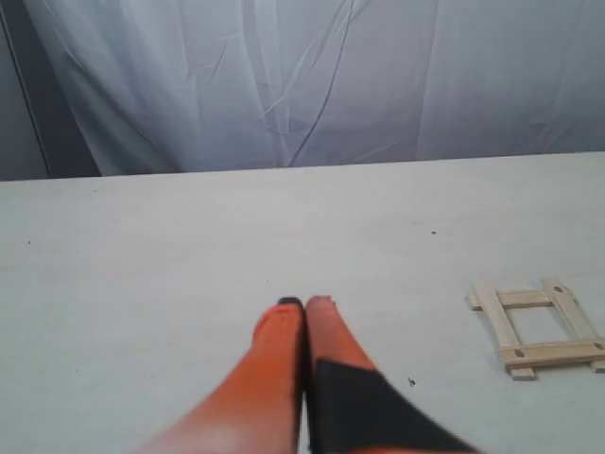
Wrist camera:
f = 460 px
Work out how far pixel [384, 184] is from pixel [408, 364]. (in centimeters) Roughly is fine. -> 32 cm.
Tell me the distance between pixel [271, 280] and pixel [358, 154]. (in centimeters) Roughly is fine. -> 43 cm.
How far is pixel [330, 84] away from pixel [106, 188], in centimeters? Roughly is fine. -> 39 cm.
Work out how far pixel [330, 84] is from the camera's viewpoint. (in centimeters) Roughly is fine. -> 79 cm.
